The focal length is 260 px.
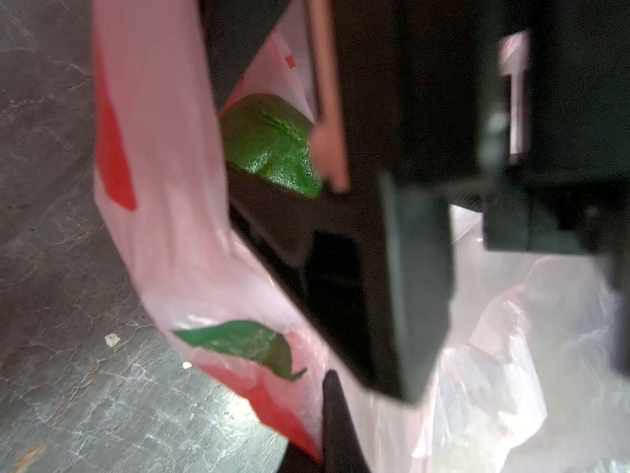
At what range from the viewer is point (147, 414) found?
164 millimetres

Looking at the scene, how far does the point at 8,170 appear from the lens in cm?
14.6

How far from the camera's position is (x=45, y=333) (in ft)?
0.497

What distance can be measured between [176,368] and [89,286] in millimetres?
67

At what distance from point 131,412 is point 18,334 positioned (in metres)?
0.072

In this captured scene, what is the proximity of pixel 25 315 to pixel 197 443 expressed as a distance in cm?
11.9

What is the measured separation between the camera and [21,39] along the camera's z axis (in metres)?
0.146

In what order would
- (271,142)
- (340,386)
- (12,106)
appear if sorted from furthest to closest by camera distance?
(12,106) > (271,142) > (340,386)

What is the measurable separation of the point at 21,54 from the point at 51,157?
0.052m

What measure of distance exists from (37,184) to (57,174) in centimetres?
1.1

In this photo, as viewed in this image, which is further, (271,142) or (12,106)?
(12,106)

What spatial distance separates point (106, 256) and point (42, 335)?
5.0 cm

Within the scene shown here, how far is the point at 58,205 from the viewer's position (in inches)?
5.97

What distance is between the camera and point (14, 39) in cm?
14.6

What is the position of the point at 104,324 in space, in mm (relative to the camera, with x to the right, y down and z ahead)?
(-121, 47, 158)

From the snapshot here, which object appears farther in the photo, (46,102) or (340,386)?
(46,102)

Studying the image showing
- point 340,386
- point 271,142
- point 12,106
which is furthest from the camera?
point 12,106

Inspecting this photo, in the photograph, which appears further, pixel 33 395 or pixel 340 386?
pixel 33 395

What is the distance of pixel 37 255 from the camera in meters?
0.150

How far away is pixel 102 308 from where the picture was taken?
15.8 centimetres

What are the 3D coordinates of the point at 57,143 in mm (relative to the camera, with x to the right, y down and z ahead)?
(-142, -48, 151)

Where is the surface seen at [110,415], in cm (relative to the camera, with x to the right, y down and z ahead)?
(-11.9, 9.8, 16.0)

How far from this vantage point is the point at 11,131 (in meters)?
0.146
